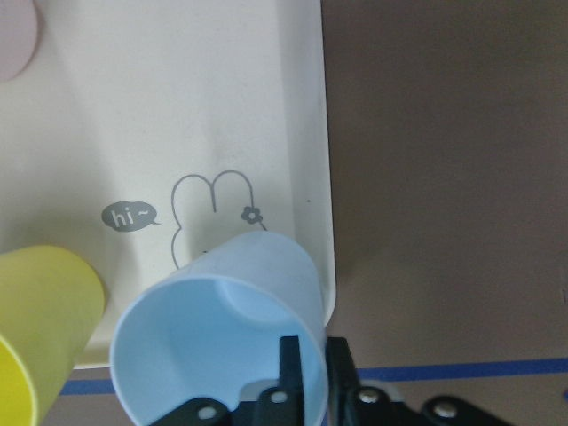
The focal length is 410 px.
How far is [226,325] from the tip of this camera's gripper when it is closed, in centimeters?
6.7

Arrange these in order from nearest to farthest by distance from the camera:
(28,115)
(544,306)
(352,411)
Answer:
(352,411)
(28,115)
(544,306)

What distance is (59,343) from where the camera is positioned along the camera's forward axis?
163mm

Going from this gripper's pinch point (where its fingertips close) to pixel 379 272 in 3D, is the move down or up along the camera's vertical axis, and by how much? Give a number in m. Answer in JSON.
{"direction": "up", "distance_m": 0.026}

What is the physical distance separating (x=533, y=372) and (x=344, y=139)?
0.583ft

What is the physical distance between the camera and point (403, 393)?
0.242m

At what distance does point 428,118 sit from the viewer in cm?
20.0

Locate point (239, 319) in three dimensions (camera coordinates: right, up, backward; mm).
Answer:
(-26, -57, -219)

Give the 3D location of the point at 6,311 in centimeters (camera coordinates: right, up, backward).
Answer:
(-10.0, -3.5, -14.5)

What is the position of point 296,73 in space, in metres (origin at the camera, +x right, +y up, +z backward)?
(0.004, 0.065, -0.191)

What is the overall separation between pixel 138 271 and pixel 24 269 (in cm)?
5.5

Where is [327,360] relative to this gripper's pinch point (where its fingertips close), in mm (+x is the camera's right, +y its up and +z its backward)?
(3, 4, 10)

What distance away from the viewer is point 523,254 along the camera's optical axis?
219 millimetres

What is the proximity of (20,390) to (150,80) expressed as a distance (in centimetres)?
15.3

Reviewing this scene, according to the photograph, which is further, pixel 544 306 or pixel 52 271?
pixel 544 306

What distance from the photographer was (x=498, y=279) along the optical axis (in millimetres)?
223

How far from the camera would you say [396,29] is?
0.189 m

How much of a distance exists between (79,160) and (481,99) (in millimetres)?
198

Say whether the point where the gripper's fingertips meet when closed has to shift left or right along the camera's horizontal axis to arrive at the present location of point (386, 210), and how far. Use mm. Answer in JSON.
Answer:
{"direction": "right", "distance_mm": 39}

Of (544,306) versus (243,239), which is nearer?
(243,239)

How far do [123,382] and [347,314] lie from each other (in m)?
0.120

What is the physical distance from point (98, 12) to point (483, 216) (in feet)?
0.690

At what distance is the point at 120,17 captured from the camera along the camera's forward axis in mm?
185

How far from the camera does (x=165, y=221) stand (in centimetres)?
21.1

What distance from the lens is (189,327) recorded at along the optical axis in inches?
7.69

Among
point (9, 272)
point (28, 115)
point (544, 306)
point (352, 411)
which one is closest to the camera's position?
point (352, 411)

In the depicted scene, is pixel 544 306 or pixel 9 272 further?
pixel 544 306
